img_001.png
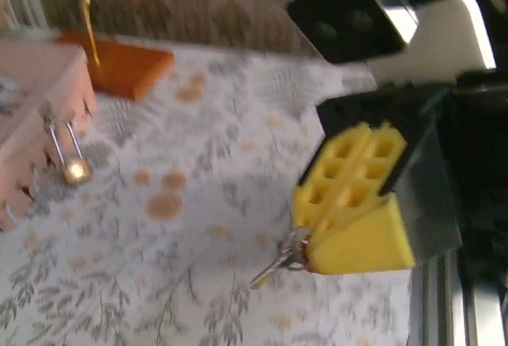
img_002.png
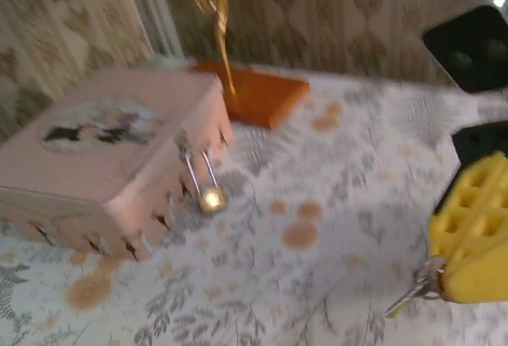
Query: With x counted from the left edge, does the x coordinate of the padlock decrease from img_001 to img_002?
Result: No.
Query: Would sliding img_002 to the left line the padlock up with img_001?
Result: Yes.
